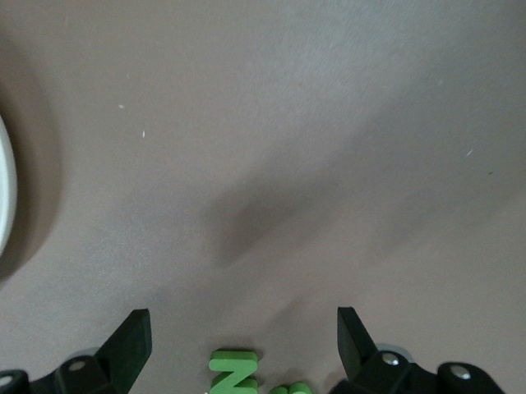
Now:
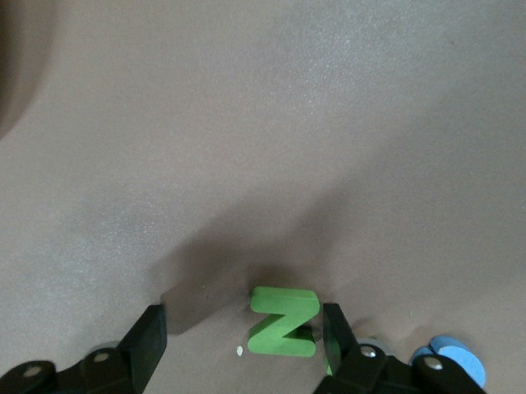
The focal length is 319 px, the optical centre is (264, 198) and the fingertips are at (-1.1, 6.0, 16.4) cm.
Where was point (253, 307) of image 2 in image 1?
[211, 367]
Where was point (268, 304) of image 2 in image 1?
[221, 364]
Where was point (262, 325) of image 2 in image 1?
[219, 378]
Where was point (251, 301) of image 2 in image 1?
[210, 363]
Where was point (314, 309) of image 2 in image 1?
[253, 367]
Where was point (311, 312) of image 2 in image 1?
[251, 369]
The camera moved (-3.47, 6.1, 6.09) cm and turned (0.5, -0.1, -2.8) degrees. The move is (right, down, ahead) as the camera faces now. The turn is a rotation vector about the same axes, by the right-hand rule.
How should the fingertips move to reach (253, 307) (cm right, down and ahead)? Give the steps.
Match in image 1: (211, 367)
Lens distortion: small
Without the rotation = (211, 367) rotated by (-0.5, 0.1, 2.8) degrees = (203, 368)
Shift in y = 368 - 307 = 61 px
Pixels from centre = 368 - 198 = 170 px
Depth = (focal length × move down - pixels from centre × move ahead) / shift = (319 × 6.1 - 170 × 6.09) / 61 = (1945.9 - 1035.3) / 61 = 910.6 / 61 = 14.9 cm
Right of the camera = (x - centre x) × depth / focal length = (253 - 264) × 14.9 / 319 = -0.5 cm
Down from the camera = (y - centre y) × depth / focal length = (307 - 198) × 14.9 / 319 = 5.1 cm
From the fingertips = (right, down, depth) - fingertips = (-0.5, 5.1, 14.9) - (-1.1, 6.0, 16.4) = (0.6, -0.9, -1.5) cm
Between the fingers? maybe
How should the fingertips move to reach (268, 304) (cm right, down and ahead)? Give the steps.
Match in image 1: (221, 364)
Lens distortion: small
Without the rotation = (221, 364) rotated by (-0.5, 0.1, 2.8) degrees = (213, 365)
Shift in y = 365 - 304 = 61 px
Pixels from centre = 365 - 198 = 167 px
Depth = (focal length × move down - pixels from centre × move ahead) / shift = (319 × 6.1 - 167 × 6.09) / 61 = (1945.9 - 1017.03) / 61 = 928.87 / 61 = 15.2 cm
Right of the camera = (x - centre x) × depth / focal length = (268 - 264) × 15.2 / 319 = 0.2 cm
Down from the camera = (y - centre y) × depth / focal length = (304 - 198) × 15.2 / 319 = 5.1 cm
From the fingertips = (right, down, depth) - fingertips = (0.2, 5.1, 15.2) - (-1.1, 6.0, 16.4) = (1.3, -0.9, -1.2) cm
Between the fingers? maybe
